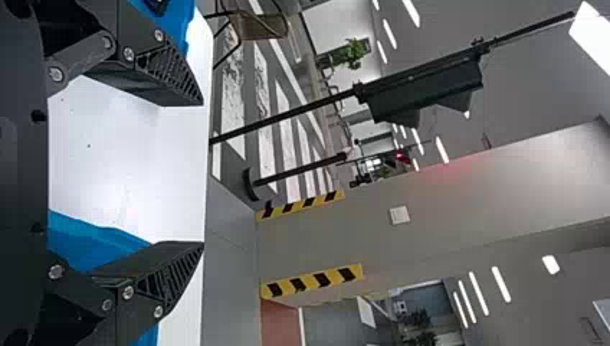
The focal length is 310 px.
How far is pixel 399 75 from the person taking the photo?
200.1 cm

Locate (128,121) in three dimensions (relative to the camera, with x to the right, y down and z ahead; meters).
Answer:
(-0.281, -0.077, 0.481)

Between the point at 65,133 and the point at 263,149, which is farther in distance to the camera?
the point at 263,149

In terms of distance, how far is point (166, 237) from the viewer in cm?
49.0

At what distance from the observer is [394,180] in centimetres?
247.7

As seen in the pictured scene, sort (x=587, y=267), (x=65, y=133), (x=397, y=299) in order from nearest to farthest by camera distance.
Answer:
(x=65, y=133) < (x=587, y=267) < (x=397, y=299)

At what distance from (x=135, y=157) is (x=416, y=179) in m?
2.232

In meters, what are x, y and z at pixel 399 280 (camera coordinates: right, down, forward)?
(0.719, 0.876, 2.510)

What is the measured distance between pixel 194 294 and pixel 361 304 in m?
6.703

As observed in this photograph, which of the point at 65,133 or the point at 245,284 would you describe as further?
the point at 245,284

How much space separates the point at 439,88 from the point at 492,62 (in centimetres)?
230.2

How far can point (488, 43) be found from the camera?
1.835m

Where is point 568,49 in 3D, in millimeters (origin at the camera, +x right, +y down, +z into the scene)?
(2023, -951, 2421)

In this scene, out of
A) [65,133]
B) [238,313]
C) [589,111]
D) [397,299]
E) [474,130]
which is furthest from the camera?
[397,299]

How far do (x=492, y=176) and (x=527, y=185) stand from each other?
0.706ft

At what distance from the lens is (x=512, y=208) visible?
208.7cm

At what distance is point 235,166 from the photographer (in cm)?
264.4

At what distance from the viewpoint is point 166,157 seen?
549 mm

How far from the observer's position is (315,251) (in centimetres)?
239.5

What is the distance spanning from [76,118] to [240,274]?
1966mm

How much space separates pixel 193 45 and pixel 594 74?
9.147 ft

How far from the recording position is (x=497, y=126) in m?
4.000

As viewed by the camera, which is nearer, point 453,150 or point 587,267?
point 587,267
